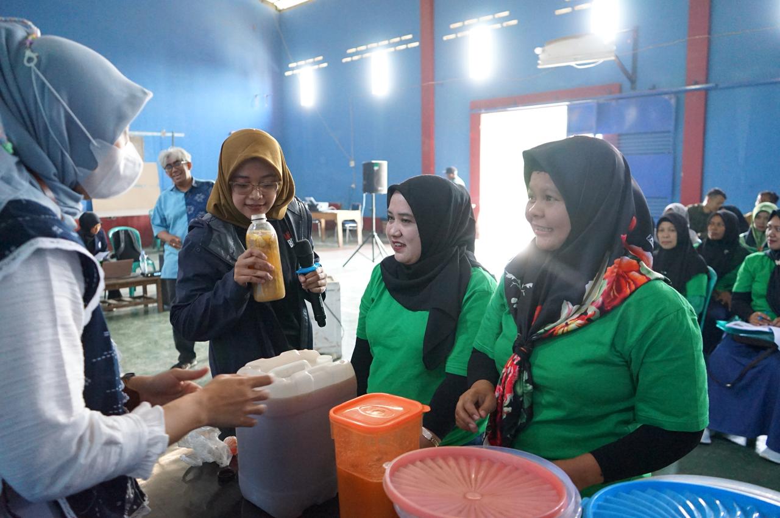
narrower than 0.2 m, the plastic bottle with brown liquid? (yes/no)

yes

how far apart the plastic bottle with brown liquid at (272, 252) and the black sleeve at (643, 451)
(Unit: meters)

1.04

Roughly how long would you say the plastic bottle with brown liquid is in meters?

0.24

